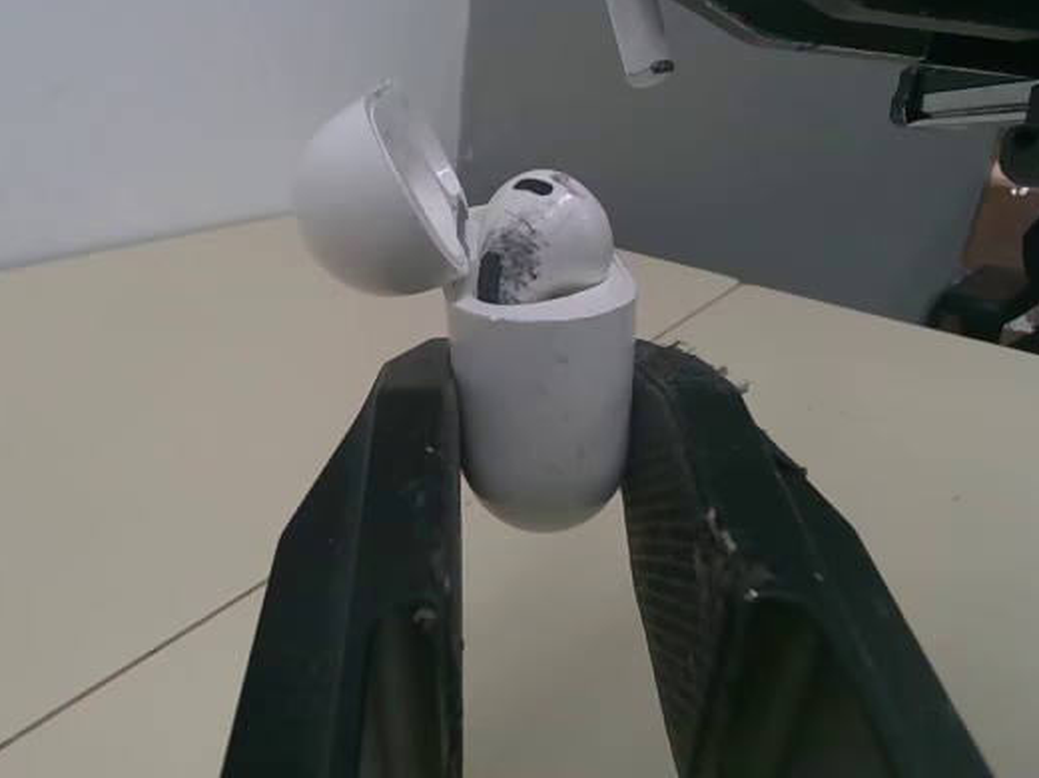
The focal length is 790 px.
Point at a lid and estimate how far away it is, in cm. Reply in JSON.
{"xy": [381, 208], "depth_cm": 7.5}
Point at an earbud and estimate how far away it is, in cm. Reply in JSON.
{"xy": [545, 244], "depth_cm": 7.6}
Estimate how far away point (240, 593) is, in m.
0.273
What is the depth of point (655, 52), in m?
0.094
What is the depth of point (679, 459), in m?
0.070
